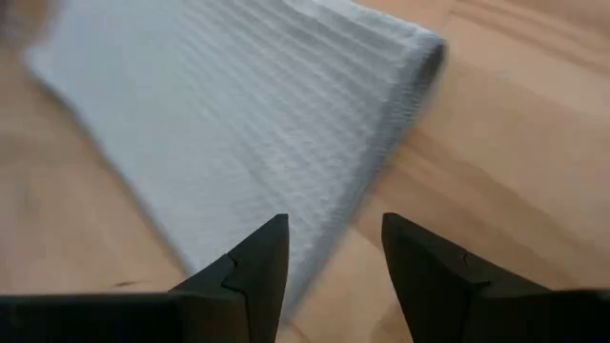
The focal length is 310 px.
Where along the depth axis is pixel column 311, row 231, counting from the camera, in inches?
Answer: 5.9
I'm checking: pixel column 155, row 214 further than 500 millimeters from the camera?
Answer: No.
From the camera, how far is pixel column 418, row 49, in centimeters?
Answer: 13.8
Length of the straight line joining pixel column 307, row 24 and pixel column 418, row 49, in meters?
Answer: 0.065
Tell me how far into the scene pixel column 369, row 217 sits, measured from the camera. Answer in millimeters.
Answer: 136
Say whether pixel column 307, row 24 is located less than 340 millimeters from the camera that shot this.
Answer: Yes.
